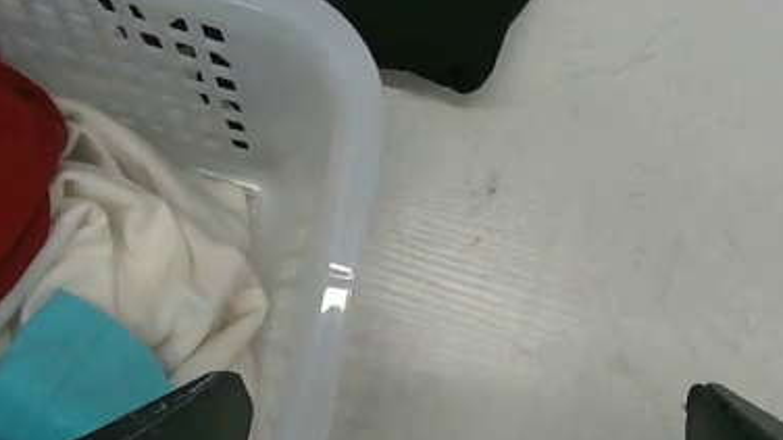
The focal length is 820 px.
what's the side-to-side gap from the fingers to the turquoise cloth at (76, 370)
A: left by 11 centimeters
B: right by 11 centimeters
A
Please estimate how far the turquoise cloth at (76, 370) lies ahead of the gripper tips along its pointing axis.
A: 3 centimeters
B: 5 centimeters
B
